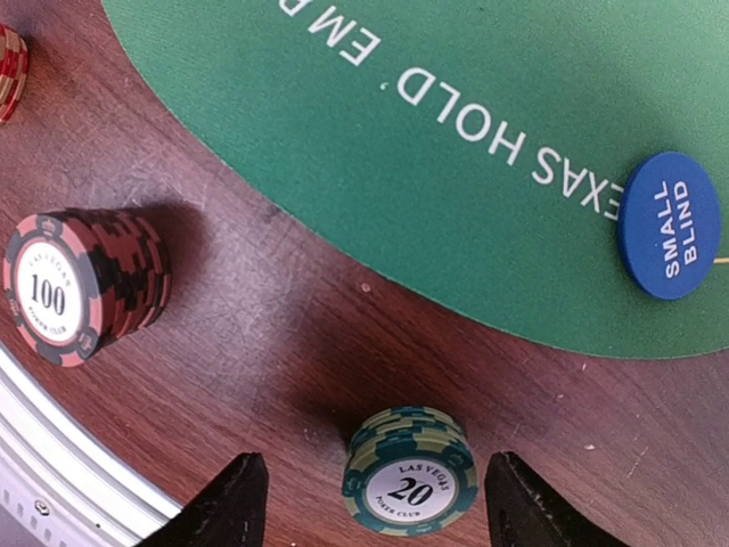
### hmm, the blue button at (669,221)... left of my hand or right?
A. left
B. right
B

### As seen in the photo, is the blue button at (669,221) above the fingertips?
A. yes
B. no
A

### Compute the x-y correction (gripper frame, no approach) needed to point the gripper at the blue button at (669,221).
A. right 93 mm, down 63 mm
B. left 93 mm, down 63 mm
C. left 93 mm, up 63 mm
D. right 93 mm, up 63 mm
D

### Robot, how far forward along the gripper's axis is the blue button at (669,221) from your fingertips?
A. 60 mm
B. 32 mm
B

